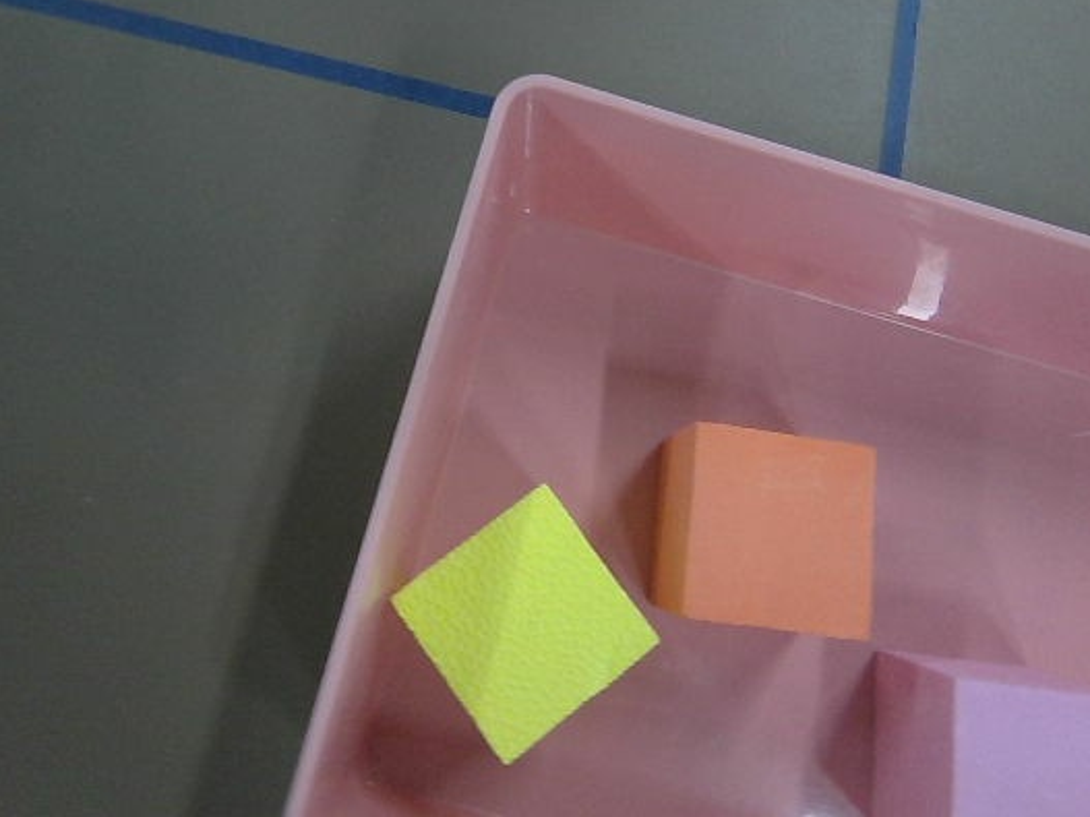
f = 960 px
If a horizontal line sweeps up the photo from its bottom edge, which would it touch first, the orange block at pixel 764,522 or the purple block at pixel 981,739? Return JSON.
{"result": "the purple block"}

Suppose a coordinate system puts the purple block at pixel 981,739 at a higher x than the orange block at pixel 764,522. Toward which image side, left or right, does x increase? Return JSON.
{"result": "right"}

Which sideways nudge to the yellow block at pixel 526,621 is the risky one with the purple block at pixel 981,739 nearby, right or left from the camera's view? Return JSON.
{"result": "right"}

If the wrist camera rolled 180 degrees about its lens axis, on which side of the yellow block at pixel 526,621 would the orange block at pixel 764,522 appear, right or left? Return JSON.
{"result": "left"}

